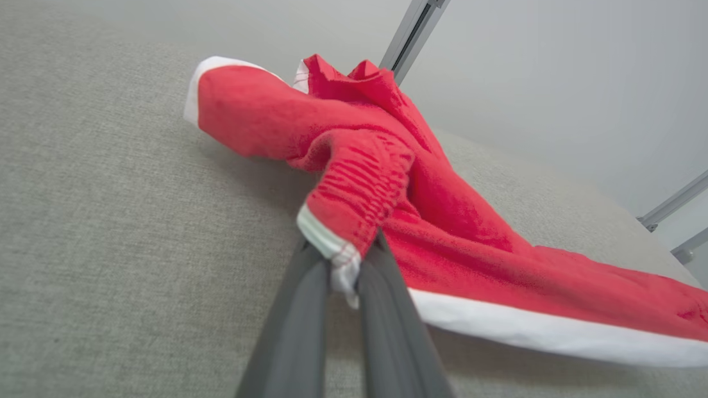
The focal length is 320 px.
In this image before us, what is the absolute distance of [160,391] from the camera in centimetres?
11.5

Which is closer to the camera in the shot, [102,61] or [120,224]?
[120,224]

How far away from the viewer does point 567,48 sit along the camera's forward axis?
656 millimetres

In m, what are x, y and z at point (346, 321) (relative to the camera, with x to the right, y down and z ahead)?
(-0.004, 0.060, 0.157)

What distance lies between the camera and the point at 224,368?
12.8 centimetres

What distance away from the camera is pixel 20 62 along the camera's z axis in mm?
192

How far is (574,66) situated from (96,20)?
2.824 feet

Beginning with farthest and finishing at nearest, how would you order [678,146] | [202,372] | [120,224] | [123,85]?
[678,146] → [123,85] → [120,224] → [202,372]

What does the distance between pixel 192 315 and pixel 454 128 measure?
752mm

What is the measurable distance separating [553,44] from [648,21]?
0.209 metres

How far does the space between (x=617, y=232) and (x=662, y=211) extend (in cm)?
102.1

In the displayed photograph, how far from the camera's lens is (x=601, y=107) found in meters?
0.769

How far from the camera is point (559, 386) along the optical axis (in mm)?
191

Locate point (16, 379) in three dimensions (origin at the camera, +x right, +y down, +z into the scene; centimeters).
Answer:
(-11.3, 6.1, 10.0)

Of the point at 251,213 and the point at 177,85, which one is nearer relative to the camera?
the point at 251,213

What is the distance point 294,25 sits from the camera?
56.8cm

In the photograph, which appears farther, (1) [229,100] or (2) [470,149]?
(2) [470,149]

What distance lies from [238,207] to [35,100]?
141 mm

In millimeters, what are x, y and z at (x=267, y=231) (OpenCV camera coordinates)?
(-49, 18, 179)

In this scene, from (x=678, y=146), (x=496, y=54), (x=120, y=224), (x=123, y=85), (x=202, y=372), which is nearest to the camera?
(x=202, y=372)

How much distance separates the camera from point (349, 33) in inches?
23.30

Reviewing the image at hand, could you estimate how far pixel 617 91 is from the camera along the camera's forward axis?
29.22 inches

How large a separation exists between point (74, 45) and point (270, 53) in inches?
16.17
